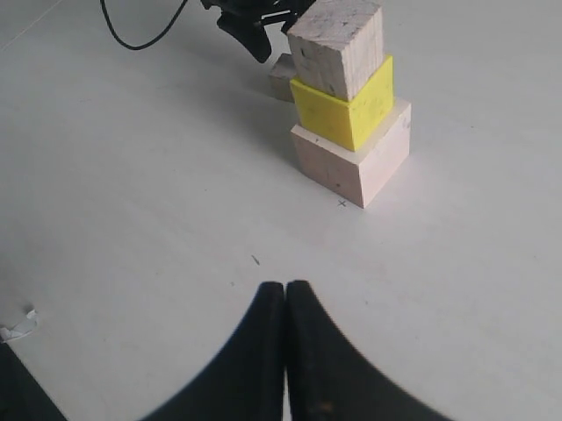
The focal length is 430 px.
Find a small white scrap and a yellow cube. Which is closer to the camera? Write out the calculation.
Small white scrap: pixel (26, 326), depth ≈ 46.0 cm
Yellow cube: pixel (346, 123), depth ≈ 35.4 cm
Compare the depths: 35.4 < 46.0
Closer to the camera: yellow cube
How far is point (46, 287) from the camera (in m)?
0.481
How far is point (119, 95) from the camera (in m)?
0.621
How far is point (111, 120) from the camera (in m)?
0.597
